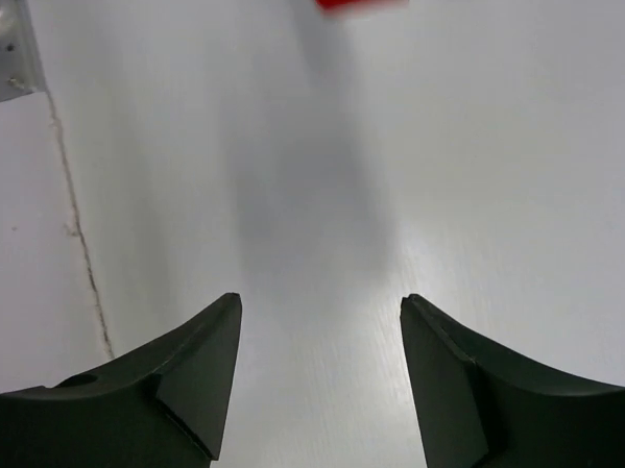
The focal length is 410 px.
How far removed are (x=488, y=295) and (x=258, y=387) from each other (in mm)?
209

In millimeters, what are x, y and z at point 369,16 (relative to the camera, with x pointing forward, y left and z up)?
(333, -47, 177)

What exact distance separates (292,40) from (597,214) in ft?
0.93

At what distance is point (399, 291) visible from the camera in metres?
0.34

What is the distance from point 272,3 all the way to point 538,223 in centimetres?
28.2

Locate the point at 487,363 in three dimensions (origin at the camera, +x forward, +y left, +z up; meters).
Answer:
(0.082, -0.036, -0.026)

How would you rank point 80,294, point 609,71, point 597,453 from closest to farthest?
point 597,453
point 609,71
point 80,294

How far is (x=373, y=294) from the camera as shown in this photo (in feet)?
1.11

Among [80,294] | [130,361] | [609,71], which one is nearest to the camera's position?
[130,361]

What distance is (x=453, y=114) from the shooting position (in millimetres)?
328

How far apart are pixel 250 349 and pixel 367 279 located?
116mm

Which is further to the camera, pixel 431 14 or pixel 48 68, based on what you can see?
pixel 48 68

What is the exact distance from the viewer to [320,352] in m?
0.34

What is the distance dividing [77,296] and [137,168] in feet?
0.41

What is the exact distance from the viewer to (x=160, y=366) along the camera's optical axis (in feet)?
0.28

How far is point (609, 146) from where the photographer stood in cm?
31.5

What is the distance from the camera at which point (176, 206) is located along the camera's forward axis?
0.35 m

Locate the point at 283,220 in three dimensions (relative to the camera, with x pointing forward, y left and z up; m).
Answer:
(0.345, 0.024, 0.011)

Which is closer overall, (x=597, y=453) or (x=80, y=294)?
(x=597, y=453)

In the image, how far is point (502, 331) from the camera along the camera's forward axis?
32.8cm

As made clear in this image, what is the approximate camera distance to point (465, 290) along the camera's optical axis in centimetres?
33.0

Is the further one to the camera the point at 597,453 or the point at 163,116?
the point at 163,116

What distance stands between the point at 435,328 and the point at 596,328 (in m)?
0.29
